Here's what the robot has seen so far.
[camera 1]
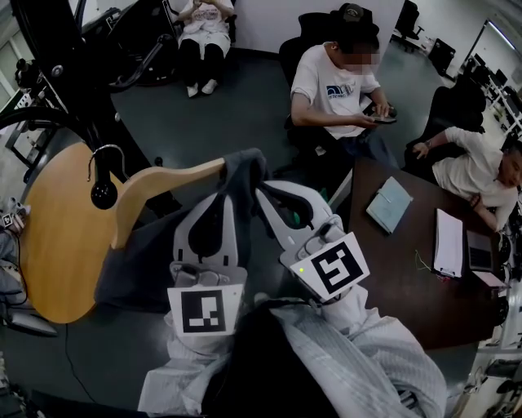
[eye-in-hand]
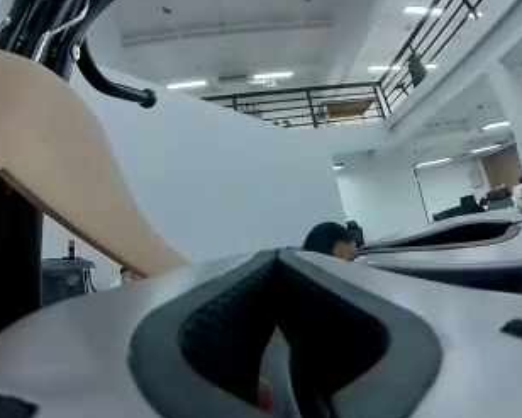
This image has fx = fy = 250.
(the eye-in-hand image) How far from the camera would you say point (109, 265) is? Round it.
2.3 m

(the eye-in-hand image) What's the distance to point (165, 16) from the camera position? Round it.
3.9 m

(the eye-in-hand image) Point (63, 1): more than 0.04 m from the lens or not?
Yes

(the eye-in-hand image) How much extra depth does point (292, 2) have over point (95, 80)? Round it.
3.5 m

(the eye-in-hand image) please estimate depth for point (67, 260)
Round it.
2.0 m

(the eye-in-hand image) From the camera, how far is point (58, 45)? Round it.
0.1 m

